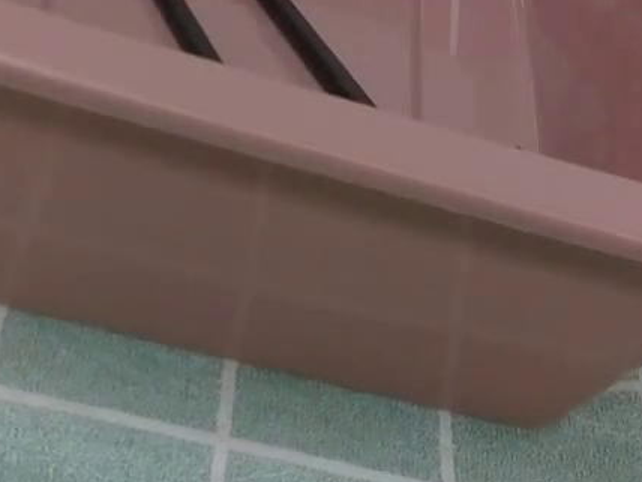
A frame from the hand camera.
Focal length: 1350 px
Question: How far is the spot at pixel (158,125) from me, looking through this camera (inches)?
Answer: 7.6 inches

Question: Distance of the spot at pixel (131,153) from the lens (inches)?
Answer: 8.4 inches

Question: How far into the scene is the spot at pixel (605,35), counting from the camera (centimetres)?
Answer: 35.1 centimetres

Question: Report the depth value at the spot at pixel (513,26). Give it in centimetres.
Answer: 39.6 centimetres

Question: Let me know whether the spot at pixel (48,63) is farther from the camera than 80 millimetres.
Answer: Yes

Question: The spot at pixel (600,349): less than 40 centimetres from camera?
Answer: Yes

